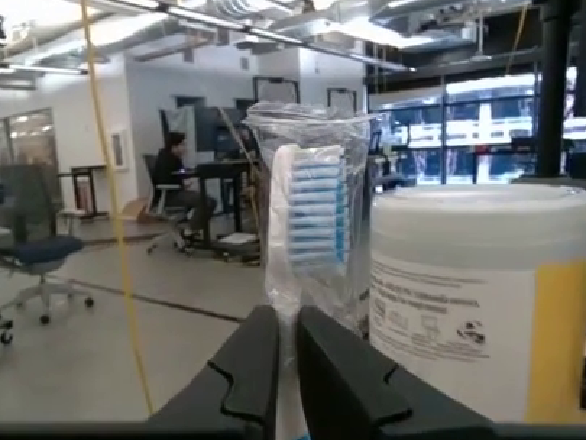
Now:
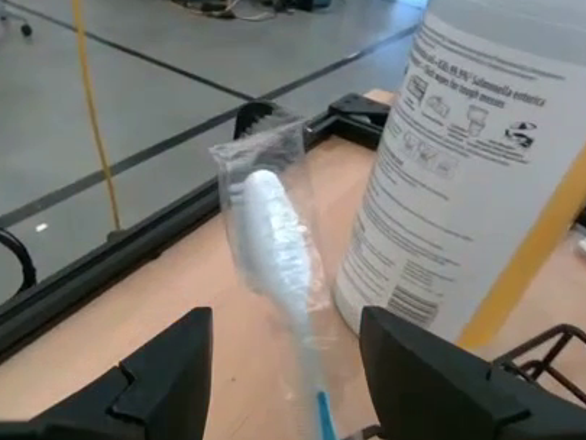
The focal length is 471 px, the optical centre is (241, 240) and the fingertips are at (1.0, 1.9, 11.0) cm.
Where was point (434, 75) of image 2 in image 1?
[386, 295]
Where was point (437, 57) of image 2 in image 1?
[384, 280]
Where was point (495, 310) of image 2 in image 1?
out of view
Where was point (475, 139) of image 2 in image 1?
[436, 343]
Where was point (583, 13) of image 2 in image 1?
[475, 232]
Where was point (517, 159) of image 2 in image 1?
[478, 355]
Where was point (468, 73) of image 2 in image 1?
[409, 289]
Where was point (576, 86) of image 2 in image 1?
[497, 286]
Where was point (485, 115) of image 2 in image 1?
[435, 321]
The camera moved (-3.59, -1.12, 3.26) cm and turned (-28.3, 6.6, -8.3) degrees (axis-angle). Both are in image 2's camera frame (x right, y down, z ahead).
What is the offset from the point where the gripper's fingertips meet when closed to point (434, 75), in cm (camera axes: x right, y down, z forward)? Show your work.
In image 1: (386, 295)
Lens distortion: small
Without the rotation = (386, 295) rotated by (28.3, -6.6, 8.3) degrees = (342, 74)
Parallax in x = 342 - 434 = -92 px
Pixels from centre = 342 - 241 = 101 px
Depth = (focal length * move right - pixels from centre * move ahead) / parallax = (471 * (-3.59) - 101 * 3.26) / (-92) = (-1690.89 - 329.26) / (-92) = -2020.15 / (-92) = 22.0 cm
Right of the camera = (x - centre x) * depth / focal length = (434 - 241) * 22.0 / 471 = 9.0 cm
Down from the camera = (y - centre y) * depth / focal length = (75 - 240) * 22.0 / 471 = -7.7 cm
From the fingertips = (right, down, depth) - fingertips = (9.0, -7.7, 22.0) - (1.0, 1.9, 11.0) = (8.0, -9.6, 11.0) cm
Between the fingers? no
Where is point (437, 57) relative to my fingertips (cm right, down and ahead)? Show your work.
In image 1: (384, 280)
Lens distortion: small
Without the rotation = (384, 280) rotated by (28.3, -6.6, 8.3) degrees = (344, 57)
Parallax in x = 344 - 437 = -93 px
Pixels from centre = 344 - 241 = 103 px
Depth = (focal length * move right - pixels from centre * move ahead) / parallax = (471 * (-3.59) - 103 * 3.26) / (-93) = (-1690.89 - 335.78) / (-93) = -2026.67 / (-93) = 21.8 cm
Right of the camera ~ 9.2 cm
Down from the camera ~ -8.6 cm
From the fingertips = (right, down, depth) - fingertips = (9.2, -8.6, 21.8) - (1.0, 1.9, 11.0) = (8.2, -10.5, 10.8) cm
Between the fingers? no
